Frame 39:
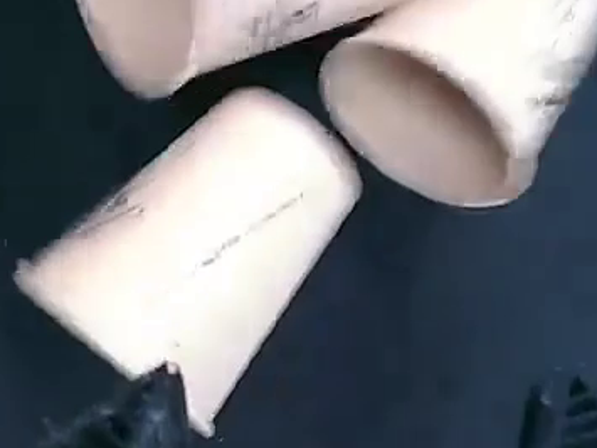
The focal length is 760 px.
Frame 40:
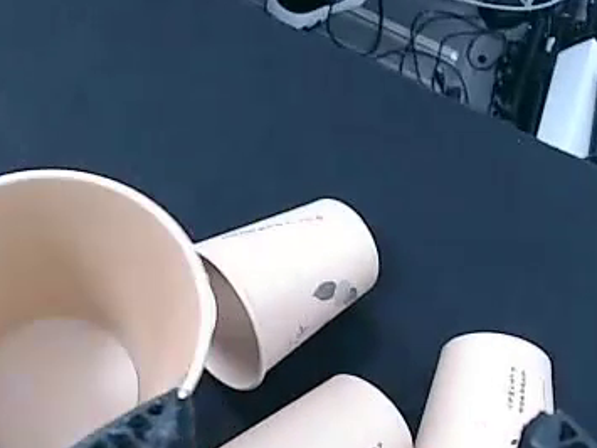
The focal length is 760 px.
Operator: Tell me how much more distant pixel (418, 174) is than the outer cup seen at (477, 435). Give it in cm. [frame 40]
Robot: Pixel (418, 174) is 12.2 cm farther back.
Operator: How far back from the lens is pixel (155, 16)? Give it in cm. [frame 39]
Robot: 20.8 cm.
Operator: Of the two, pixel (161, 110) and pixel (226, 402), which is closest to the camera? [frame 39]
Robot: I'd say pixel (161, 110).
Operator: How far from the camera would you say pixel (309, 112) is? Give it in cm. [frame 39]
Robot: The depth is 29.2 cm.
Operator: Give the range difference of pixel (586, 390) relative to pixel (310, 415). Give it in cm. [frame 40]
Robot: Pixel (586, 390) sits 10.3 cm further back.
